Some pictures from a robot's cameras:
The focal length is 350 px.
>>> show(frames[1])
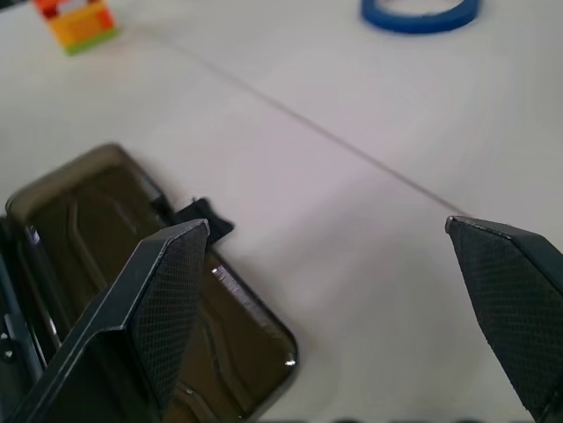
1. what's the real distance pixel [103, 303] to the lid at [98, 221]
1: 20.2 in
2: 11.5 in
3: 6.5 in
3: 6.5 in
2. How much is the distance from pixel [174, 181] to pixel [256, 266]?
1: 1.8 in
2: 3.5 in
2: 3.5 in
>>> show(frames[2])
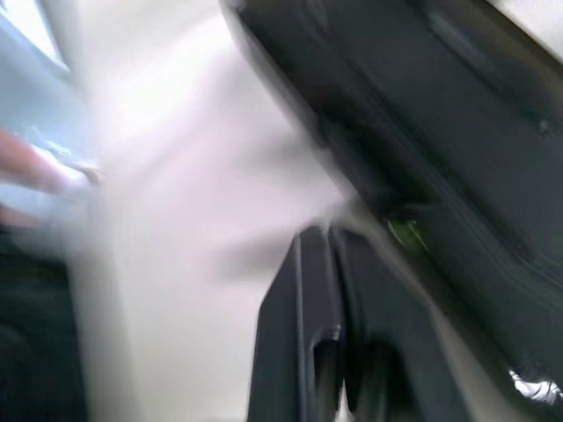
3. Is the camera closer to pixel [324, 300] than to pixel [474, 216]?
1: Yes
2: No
1: Yes
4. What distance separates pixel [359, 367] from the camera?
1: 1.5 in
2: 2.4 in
2: 2.4 in
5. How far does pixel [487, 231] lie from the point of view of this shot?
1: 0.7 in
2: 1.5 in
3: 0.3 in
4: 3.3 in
4: 3.3 in
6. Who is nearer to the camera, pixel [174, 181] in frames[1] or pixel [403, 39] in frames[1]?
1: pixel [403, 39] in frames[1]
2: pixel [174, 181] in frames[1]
2: pixel [174, 181] in frames[1]
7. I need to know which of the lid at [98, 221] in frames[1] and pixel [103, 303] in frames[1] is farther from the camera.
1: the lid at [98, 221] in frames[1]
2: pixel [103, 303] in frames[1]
1: the lid at [98, 221] in frames[1]
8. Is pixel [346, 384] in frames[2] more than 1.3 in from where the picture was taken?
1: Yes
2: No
1: Yes
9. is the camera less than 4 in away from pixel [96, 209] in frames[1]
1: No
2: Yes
1: No
